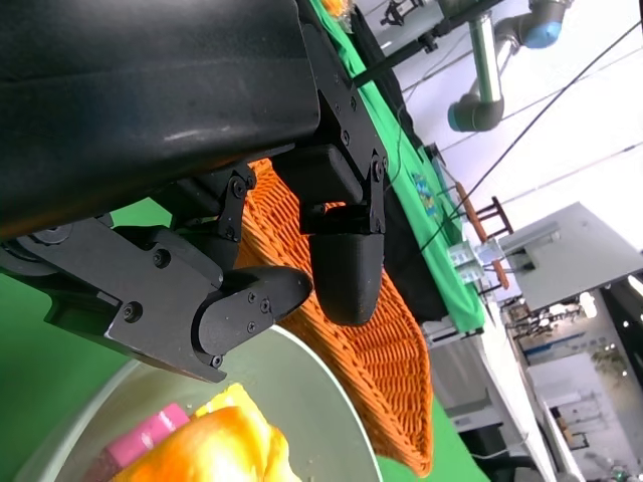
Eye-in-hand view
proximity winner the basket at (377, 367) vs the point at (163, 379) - The point at (163, 379)
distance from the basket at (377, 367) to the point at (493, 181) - 1.7 m
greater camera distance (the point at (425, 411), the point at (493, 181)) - The point at (493, 181)
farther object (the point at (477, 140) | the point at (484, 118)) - The point at (477, 140)
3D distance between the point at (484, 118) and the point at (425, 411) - 1.2 m
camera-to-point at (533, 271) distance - 1.3 m
